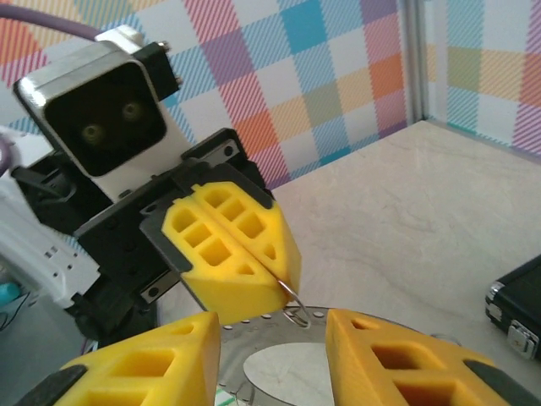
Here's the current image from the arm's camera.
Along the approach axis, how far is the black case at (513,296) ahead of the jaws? 200 mm
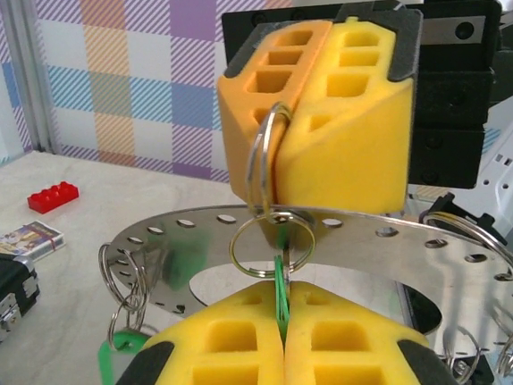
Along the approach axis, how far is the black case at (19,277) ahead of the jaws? 202 mm
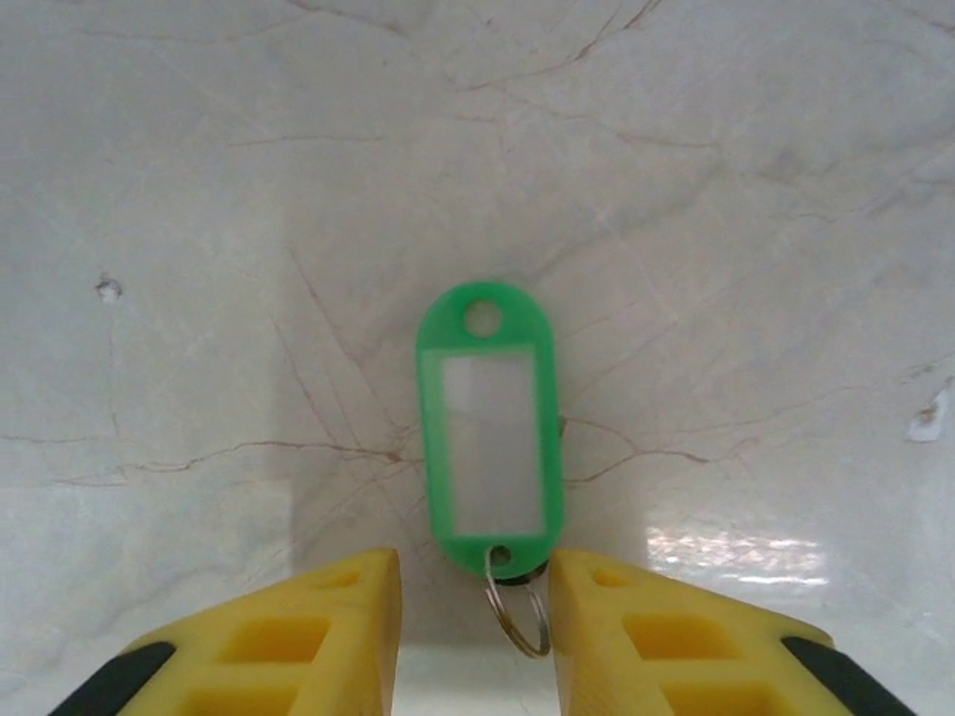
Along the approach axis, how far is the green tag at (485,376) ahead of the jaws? 17 mm
